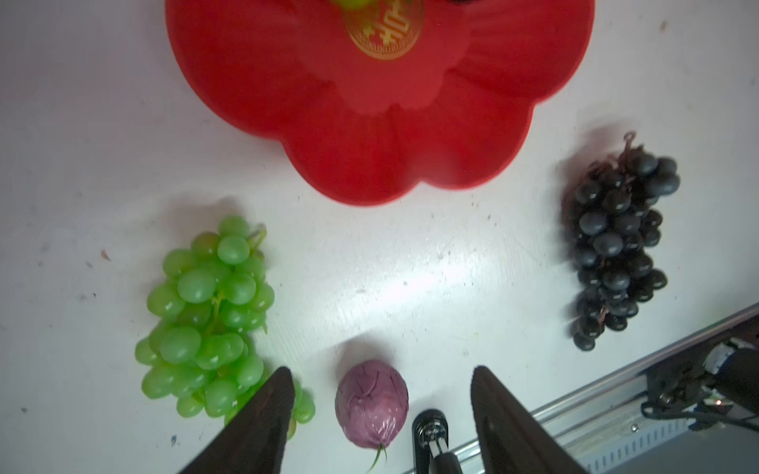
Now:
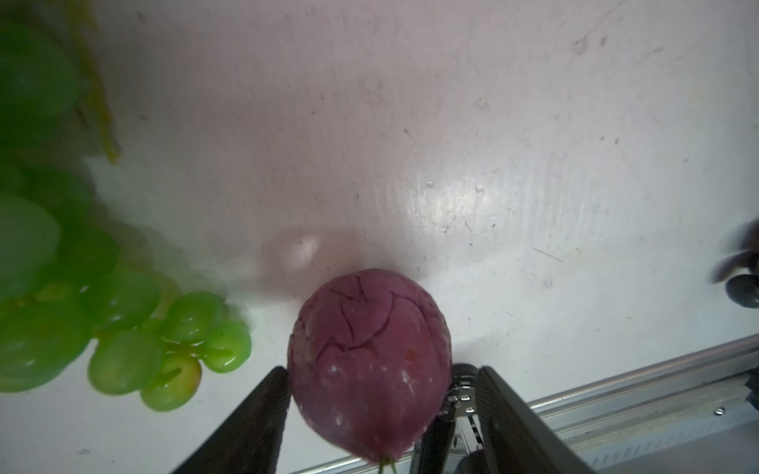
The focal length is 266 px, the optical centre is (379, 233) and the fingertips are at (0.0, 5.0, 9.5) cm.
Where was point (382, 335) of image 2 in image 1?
[374, 391]
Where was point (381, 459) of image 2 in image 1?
[378, 447]
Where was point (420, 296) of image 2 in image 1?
[390, 371]
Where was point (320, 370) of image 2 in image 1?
[350, 409]
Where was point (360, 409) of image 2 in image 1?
[367, 422]
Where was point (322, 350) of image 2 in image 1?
[351, 400]
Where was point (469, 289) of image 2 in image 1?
[422, 362]
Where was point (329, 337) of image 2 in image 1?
[353, 394]
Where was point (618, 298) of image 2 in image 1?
[513, 355]
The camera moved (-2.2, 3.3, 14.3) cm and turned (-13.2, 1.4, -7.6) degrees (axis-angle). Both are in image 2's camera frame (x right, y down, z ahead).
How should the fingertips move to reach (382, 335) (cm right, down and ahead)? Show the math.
In image 1: (374, 391)
Lens distortion: small, but non-square pixels can throw off triangulation
Depth by eye ≈ 8.1 cm
Right of the camera ≈ 0.1 cm
Down from the camera ≈ 2.9 cm
Offset = (right, down, depth) - fingertips = (0.1, 2.9, 8.1) - (0.0, 5.0, 9.5) = (0.1, -2.1, -1.4) cm
Between the fingers? no
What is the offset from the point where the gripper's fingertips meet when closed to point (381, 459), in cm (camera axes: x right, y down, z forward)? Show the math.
In image 1: (378, 447)
Lens distortion: small, but non-square pixels can throw off triangulation
Depth by eye ≈ 7.9 cm
Right of the camera ≈ 0.1 cm
Down from the camera ≈ 6.4 cm
Offset = (right, down, depth) - fingertips = (0.1, 6.4, 7.9) - (0.0, 5.0, 9.5) = (0.1, 1.4, -1.6) cm
Between the fingers? yes
